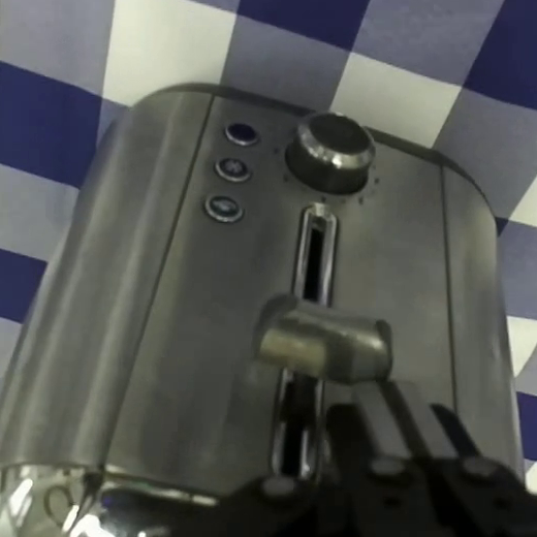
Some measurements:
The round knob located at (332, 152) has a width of 2.4 cm.
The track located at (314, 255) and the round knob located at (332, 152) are 3.4 cm apart.
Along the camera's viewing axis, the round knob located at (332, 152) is 22.0 cm out.
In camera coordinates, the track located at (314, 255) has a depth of 20.9 cm.
